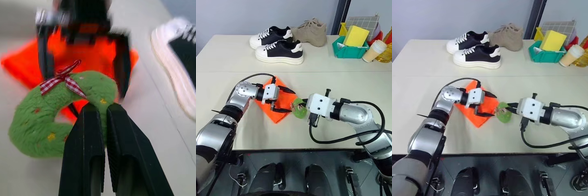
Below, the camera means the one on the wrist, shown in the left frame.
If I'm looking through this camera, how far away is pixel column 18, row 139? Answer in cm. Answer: approximately 9.1 cm
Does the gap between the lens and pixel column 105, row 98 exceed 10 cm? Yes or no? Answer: no
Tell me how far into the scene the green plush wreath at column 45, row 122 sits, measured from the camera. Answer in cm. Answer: approximately 9.6 cm
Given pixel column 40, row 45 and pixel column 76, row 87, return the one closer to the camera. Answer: pixel column 76, row 87
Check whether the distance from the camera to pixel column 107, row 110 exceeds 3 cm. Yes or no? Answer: yes
